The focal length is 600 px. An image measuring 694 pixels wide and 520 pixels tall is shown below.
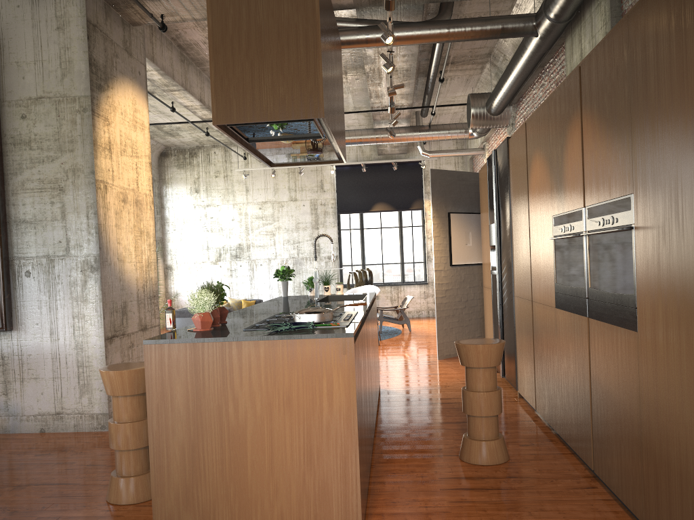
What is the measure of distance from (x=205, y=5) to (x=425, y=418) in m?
5.21

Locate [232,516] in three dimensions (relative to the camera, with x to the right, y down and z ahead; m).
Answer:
(-0.68, 1.39, 3.53)

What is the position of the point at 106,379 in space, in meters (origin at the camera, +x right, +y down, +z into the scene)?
(-1.72, 0.72, 4.30)

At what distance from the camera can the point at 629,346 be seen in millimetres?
3579

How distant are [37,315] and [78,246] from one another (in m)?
0.87

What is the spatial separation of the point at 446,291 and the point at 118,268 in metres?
5.32

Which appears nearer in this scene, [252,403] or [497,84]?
[252,403]

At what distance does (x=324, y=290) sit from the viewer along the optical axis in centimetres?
766

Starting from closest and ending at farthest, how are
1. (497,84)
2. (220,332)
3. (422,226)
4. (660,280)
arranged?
(660,280) → (220,332) → (497,84) → (422,226)

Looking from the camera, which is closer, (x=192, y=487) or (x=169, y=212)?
(x=192, y=487)

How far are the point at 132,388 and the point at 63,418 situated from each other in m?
2.60

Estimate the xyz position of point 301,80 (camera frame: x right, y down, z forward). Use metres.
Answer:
(-0.26, -1.15, 3.48)

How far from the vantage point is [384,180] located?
17.1m

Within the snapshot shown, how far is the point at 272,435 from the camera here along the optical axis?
3500 mm

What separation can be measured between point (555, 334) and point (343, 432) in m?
2.59

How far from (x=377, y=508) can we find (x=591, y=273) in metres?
2.20

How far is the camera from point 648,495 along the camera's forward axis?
339 centimetres

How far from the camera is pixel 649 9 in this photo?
3.11 metres

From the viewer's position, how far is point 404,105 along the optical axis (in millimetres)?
11704

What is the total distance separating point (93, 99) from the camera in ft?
20.6

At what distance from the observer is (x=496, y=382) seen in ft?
16.0

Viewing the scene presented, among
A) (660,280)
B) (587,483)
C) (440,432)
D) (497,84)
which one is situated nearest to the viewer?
(660,280)

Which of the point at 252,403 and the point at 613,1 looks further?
the point at 613,1
